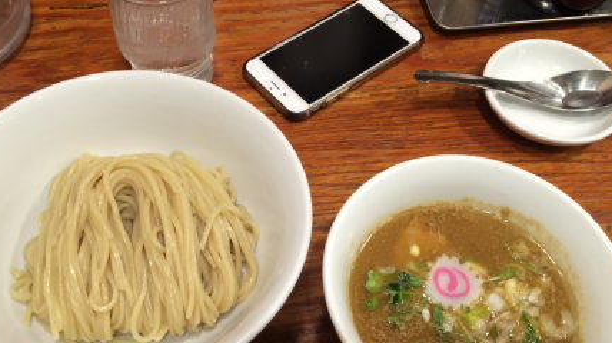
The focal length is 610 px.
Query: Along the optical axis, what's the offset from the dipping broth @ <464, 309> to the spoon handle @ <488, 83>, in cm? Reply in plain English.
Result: Around 11.6 centimetres deeper.
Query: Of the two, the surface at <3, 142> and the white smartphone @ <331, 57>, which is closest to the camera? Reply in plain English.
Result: The surface at <3, 142>.
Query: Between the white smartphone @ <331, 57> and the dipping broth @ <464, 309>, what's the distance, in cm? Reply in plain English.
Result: Estimated: 24.2 centimetres.
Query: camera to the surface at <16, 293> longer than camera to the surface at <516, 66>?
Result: No.
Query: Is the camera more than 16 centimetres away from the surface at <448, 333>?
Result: Yes.
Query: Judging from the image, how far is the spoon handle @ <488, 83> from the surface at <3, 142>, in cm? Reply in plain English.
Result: It's about 34.3 centimetres.
